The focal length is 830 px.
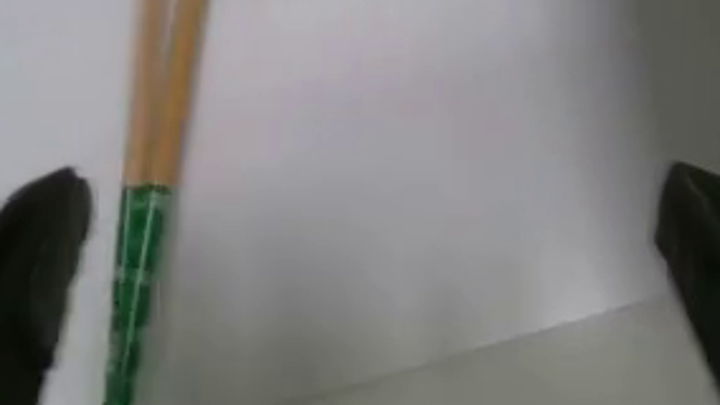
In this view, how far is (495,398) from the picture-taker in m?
0.224

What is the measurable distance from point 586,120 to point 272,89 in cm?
10.4

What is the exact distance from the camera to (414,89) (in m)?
0.266

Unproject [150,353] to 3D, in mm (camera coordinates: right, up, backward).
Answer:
(-66, -47, -254)

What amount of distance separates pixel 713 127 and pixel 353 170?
0.408ft

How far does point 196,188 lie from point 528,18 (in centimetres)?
12.0

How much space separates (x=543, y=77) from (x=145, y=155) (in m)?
0.130

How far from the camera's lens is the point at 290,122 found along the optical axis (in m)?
0.259

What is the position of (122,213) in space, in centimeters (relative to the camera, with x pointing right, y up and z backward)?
(-7.4, -0.3, -25.0)

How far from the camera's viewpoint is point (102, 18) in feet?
0.802

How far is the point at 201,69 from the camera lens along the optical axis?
252 millimetres

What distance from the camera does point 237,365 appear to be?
0.853 feet

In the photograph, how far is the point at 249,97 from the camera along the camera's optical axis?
256 mm

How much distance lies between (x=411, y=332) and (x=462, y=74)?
0.085m

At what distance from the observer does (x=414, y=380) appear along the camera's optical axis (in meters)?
0.258

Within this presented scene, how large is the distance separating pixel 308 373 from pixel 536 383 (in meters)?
0.074

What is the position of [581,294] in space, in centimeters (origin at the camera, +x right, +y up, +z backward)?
(7.2, -3.1, -28.0)

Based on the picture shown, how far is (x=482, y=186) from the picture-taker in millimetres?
272
